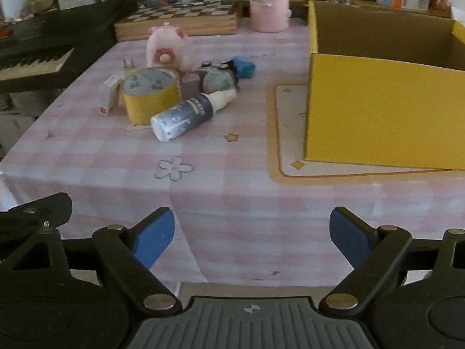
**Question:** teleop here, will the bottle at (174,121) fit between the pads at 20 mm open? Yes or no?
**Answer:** no

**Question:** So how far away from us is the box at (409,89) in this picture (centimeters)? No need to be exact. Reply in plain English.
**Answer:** The camera sees the box at (409,89) at a depth of 25 cm.

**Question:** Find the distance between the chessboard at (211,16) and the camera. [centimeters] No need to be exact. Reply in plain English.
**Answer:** Measured from the camera, the chessboard at (211,16) is 62 cm away.

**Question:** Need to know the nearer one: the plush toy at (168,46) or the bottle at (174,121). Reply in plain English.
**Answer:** Of the plush toy at (168,46) and the bottle at (174,121), the one in front from the camera's view is the bottle.

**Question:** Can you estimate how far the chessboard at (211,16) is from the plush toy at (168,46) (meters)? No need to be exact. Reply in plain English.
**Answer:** Measured point to point, the plush toy at (168,46) and the chessboard at (211,16) are 0.26 m apart.

